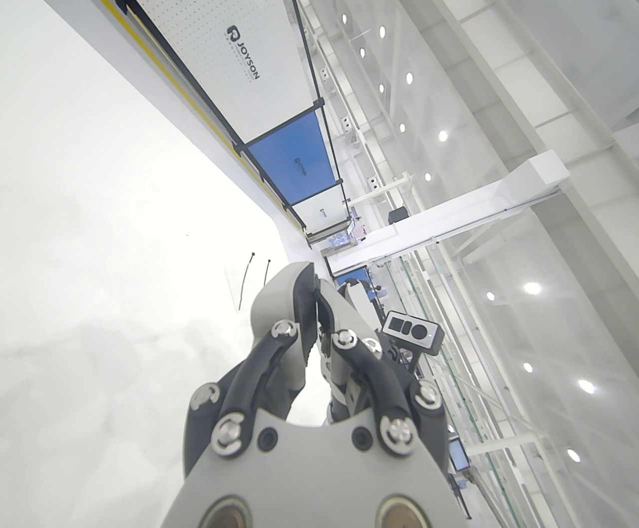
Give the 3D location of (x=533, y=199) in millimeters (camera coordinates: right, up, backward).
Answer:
(2550, 935, -2591)

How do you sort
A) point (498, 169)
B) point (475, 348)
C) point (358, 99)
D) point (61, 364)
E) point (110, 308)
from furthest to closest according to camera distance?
point (358, 99), point (475, 348), point (498, 169), point (110, 308), point (61, 364)

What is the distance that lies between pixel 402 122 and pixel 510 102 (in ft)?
7.281

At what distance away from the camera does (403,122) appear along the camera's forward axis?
441.7 cm

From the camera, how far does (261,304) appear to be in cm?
10.2

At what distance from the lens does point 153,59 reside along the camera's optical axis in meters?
1.437

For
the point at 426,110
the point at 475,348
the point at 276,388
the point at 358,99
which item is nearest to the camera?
the point at 276,388

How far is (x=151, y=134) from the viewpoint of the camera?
30.5cm

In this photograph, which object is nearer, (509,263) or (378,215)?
(509,263)

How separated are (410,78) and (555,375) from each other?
206.21 inches

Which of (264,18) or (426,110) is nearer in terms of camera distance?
(264,18)

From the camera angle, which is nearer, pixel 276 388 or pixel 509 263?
pixel 276 388

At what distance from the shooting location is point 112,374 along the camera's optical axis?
0.536 feet

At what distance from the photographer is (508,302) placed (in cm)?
361.8

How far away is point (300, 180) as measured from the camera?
2.916m

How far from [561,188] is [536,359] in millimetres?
2543

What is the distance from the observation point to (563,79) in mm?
2176

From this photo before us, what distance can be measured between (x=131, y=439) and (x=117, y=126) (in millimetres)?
318

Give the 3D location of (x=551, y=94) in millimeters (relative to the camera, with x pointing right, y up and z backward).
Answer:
(2582, 2026, -2333)

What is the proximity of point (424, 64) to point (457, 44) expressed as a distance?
0.593 m

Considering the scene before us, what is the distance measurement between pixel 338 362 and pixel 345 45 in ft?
22.899

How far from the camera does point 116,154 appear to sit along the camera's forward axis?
0.237 meters

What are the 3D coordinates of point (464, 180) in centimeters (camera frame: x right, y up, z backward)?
(234.4, 155.7, -354.0)
